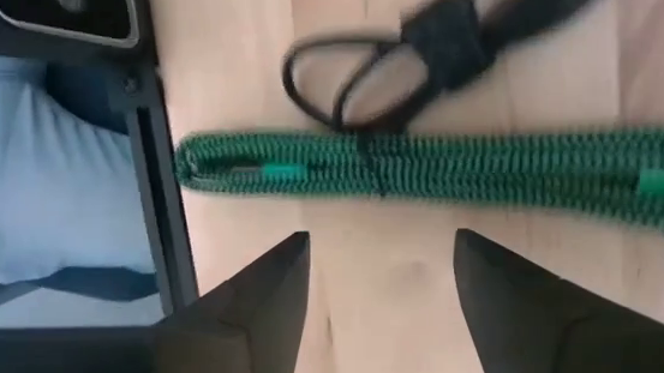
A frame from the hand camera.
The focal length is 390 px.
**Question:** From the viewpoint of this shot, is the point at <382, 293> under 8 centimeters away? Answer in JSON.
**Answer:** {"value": false}

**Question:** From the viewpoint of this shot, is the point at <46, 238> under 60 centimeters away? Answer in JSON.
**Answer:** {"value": true}

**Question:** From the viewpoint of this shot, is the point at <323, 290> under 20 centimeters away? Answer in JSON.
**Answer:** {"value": true}

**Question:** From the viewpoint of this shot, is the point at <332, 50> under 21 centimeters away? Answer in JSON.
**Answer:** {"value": true}

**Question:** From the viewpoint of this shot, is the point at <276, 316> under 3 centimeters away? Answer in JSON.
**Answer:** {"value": false}

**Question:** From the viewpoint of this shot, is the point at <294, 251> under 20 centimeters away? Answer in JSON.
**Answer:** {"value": true}

